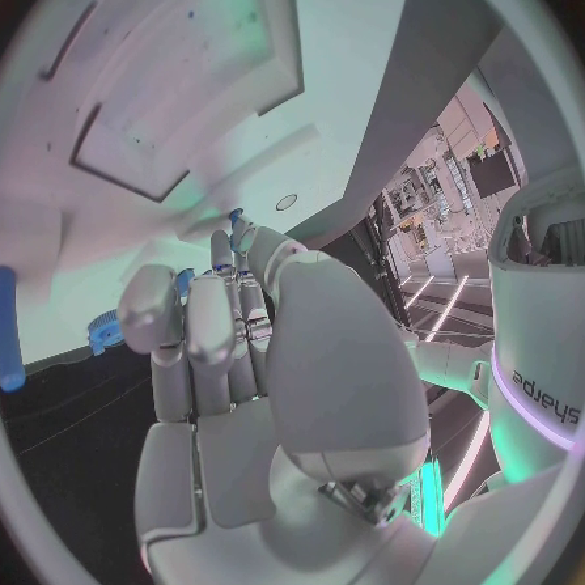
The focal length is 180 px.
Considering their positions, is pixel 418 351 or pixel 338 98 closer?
pixel 338 98

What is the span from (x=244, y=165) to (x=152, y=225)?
6.5 cm

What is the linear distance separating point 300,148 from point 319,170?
0.156 feet

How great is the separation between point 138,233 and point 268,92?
0.326ft

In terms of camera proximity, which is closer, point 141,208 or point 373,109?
point 141,208

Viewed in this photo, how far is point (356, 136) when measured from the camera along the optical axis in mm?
121

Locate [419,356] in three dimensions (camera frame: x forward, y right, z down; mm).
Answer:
(402, 350, 142)

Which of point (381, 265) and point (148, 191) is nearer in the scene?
point (148, 191)

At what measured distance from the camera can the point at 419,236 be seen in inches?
102.70

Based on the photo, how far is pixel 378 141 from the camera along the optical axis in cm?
14.6

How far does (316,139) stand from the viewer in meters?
0.103

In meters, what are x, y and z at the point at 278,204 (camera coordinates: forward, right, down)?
(0.157, -0.013, -0.066)

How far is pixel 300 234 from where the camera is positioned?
32.3 cm

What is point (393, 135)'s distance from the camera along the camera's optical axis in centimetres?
14.5

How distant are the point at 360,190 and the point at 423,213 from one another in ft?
10.158

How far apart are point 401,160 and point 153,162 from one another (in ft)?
1.039

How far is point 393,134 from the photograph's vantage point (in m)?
0.142

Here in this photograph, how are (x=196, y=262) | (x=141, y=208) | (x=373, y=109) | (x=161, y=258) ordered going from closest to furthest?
1. (x=141, y=208)
2. (x=373, y=109)
3. (x=161, y=258)
4. (x=196, y=262)

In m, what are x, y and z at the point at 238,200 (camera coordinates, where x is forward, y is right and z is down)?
(0.117, -0.039, -0.053)

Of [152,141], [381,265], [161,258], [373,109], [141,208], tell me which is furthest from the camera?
[381,265]

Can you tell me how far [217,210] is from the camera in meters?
0.112

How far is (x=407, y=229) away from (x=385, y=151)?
3108mm

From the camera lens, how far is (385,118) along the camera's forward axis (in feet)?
0.370
